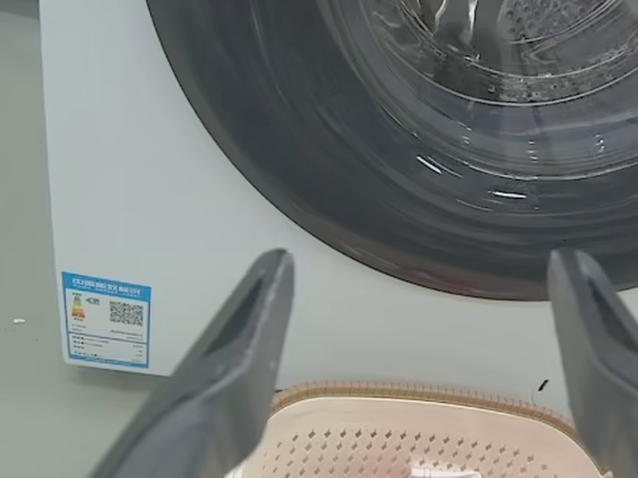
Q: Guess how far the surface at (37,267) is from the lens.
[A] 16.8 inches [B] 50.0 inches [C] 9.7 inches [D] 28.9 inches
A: [D]
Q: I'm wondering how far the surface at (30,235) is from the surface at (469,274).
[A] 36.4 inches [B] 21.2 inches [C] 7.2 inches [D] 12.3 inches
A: [B]
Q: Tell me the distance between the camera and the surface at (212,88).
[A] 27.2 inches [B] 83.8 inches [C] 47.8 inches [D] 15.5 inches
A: [D]
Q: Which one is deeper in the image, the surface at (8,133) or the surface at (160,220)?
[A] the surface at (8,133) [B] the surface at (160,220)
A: [A]
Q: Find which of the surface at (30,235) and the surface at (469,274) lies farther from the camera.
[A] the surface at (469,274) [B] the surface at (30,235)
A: [B]
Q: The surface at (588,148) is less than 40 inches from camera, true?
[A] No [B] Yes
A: [B]
